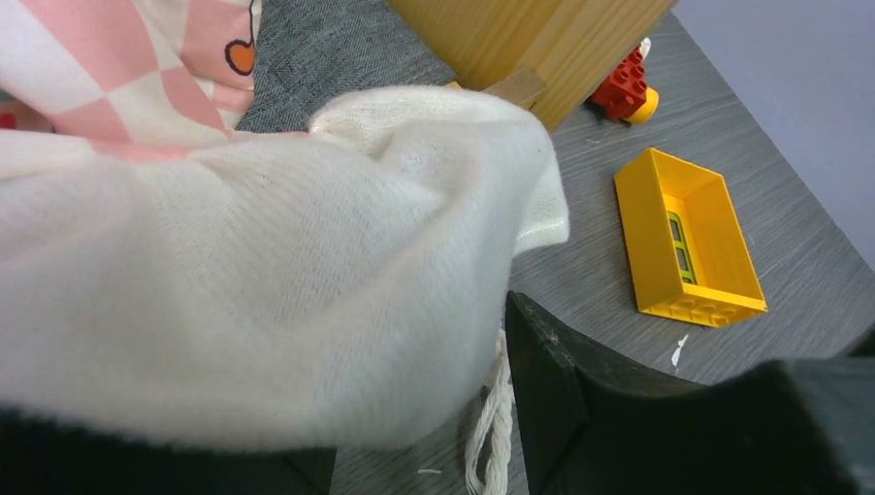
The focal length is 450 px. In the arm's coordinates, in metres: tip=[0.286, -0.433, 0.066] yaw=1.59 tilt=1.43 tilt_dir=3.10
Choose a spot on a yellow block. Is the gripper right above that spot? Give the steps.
Yellow block: pixel (679, 284)
Going straight down, the gripper lands at: (384, 346)
Offset right in the image ≈ 0.145 m
Offset up in the image ≈ 0.041 m
Image right, in the arm's axes = (cos(yaw), sin(yaw)) = (cos(1.59), sin(1.59)) = (-0.019, 1.000)
Image up, in the arm's axes = (-sin(yaw), cos(yaw)) = (-1.000, -0.019)
Move = offset right * image right + offset up * image up = 0.145 * (-0.019, 1.000) + 0.041 * (-1.000, -0.019) = (-0.044, 0.144) m
New position = tip + move = (0.286, -0.433) + (-0.044, 0.144) = (0.242, -0.289) m
Distance to move = sqrt((-0.044)^2 + 0.144^2) = 0.151 m
Lined up (within 0.02 m)? 0.151 >= 0.02, so no
